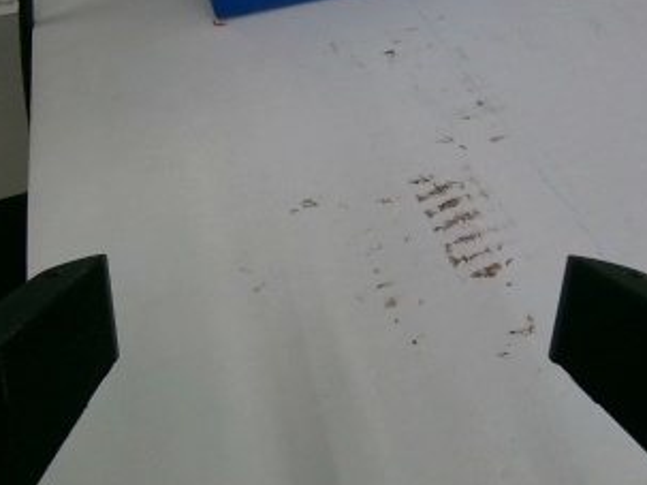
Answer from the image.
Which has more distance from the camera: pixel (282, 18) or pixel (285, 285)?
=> pixel (282, 18)
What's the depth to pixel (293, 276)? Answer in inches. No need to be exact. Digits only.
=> 10
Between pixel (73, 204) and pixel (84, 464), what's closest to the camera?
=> pixel (84, 464)
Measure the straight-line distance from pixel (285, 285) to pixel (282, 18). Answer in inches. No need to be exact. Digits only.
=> 9
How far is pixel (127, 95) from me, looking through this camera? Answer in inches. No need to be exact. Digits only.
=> 13
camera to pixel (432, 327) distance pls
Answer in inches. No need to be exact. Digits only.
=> 9
